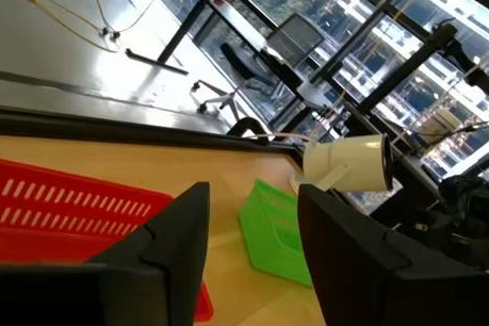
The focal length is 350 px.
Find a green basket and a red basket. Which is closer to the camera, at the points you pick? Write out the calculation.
Green basket: at (267, 214), depth ≈ 42.4 cm
Red basket: at (54, 214), depth ≈ 26.3 cm
Compare the depths: 26.3 < 42.4
Answer: red basket
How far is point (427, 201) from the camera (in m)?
1.025
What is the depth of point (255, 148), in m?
0.685
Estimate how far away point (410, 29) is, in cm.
319.2
